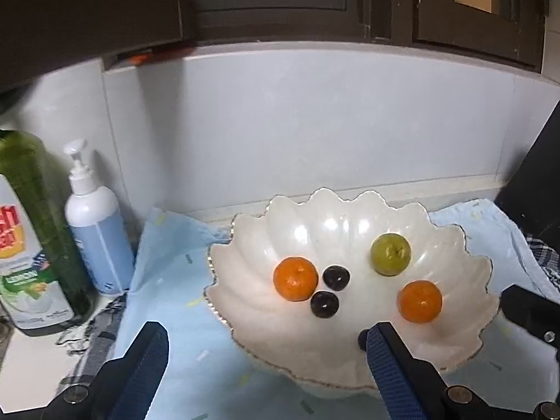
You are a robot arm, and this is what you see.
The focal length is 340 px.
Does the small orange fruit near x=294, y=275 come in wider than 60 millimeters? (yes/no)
No.
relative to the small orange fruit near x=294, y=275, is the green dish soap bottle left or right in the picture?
left
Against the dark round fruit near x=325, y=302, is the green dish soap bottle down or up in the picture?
up
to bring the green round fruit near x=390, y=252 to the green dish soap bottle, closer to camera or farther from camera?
closer
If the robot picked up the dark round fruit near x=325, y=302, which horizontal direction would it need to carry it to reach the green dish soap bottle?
left
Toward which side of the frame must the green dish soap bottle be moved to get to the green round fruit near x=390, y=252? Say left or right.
right
